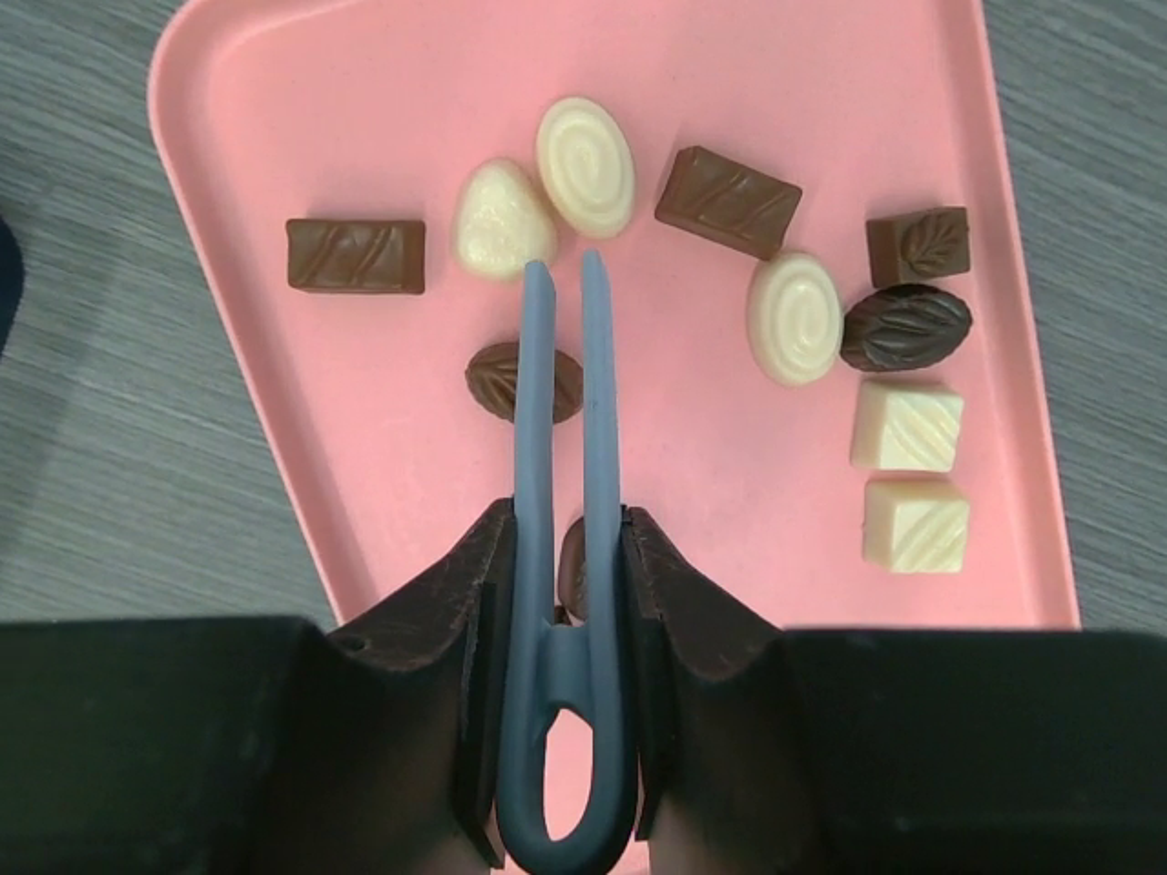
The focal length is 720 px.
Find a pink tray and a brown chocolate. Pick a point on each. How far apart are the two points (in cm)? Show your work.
Pink tray: pixel (298, 108), depth: about 19.6 cm
Brown chocolate: pixel (719, 199), depth: about 19.2 cm
Gap in the image plane: about 11.9 cm
Depth gap = 19.6 - 19.2 = 0.4 cm
Total distance = sqrt(gap in the image plane^2 + depth gap^2) = sqrt(11.9^2 + 0.4^2) = 11.9 cm
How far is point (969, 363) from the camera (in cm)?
21.4
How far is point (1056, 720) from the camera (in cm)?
3.1
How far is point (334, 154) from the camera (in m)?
0.199
